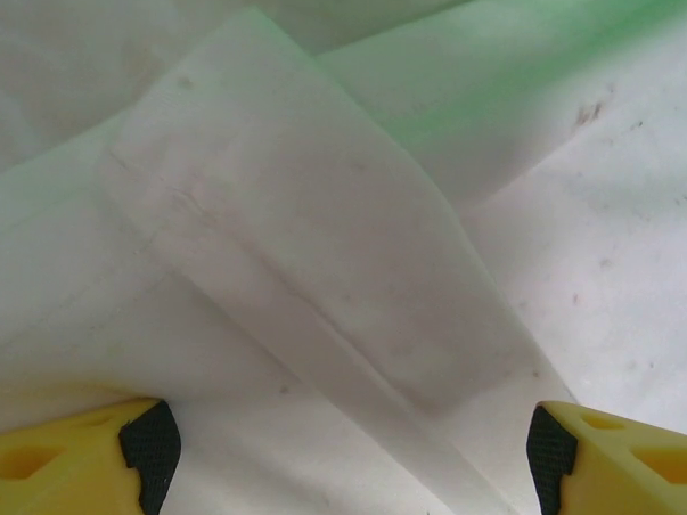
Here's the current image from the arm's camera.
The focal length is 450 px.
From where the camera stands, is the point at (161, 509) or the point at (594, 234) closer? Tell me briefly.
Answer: The point at (161, 509) is nearer the lens.
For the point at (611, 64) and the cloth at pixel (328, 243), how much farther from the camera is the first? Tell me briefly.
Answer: Roughly 3.5 cm.
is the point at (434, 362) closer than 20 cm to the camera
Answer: yes
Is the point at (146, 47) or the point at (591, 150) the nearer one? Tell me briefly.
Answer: the point at (146, 47)
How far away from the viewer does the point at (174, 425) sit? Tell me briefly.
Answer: It's roughly 9.7 cm from the lens.
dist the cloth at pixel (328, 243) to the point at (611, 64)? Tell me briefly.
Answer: 11.1 cm
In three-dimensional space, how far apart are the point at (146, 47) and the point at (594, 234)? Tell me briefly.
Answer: Around 13.7 cm, point to point.
